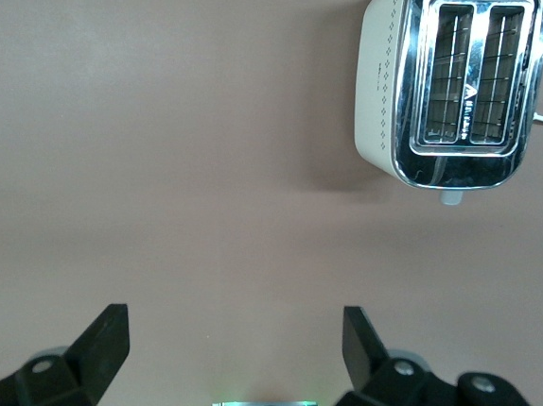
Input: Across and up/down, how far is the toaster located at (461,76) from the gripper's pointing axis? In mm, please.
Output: Shift 222 mm to the right and 143 mm up.
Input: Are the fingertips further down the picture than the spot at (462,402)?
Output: No.
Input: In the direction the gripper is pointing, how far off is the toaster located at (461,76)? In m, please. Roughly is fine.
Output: Approximately 0.24 m.
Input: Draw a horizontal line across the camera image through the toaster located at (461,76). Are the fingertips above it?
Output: No.
